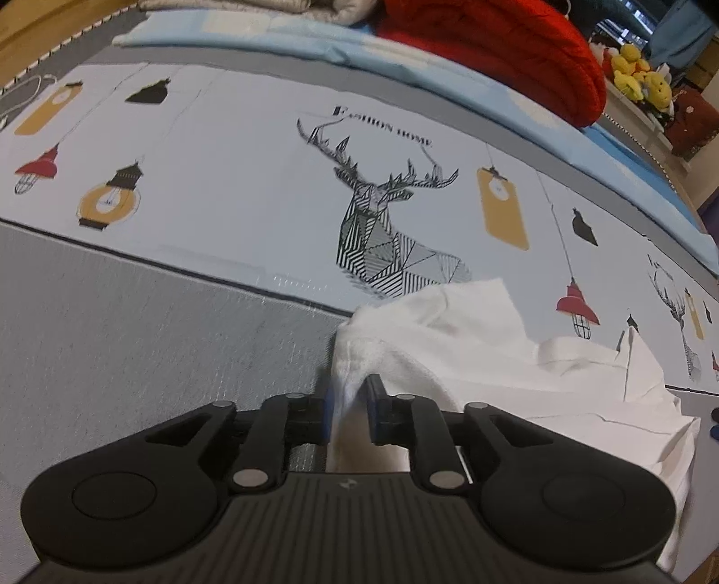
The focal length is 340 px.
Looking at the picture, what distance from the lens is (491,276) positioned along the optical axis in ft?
0.96

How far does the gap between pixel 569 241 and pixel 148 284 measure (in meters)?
0.46

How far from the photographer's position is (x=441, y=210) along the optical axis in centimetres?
31.7

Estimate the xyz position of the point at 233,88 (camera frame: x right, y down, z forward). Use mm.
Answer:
(-146, -267, 341)

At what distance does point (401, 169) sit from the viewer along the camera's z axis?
0.33 meters

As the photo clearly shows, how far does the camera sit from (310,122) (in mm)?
335

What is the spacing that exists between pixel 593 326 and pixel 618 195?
447mm

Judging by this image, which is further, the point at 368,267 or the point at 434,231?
the point at 434,231

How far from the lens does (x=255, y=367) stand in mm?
204

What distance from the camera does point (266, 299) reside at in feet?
0.75

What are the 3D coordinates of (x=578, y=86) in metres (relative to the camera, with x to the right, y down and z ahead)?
(0.505, -0.473, 0.495)

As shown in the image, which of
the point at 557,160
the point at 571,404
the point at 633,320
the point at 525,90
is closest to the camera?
the point at 571,404

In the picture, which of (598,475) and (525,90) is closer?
(598,475)

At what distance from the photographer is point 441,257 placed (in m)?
0.29

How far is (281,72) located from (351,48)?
0.14 metres

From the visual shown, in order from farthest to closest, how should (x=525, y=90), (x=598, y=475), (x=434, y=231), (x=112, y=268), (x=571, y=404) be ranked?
(x=525, y=90)
(x=434, y=231)
(x=571, y=404)
(x=112, y=268)
(x=598, y=475)

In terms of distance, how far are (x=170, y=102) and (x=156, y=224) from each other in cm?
19.9

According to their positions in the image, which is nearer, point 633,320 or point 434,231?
point 434,231

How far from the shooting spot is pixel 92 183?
0.23 metres

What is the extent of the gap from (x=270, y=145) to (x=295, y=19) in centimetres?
38.9

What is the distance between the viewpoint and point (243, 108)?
0.32 meters

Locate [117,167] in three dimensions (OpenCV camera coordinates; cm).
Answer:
(-22.4, -12.8, 24.6)

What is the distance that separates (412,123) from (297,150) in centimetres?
17.4
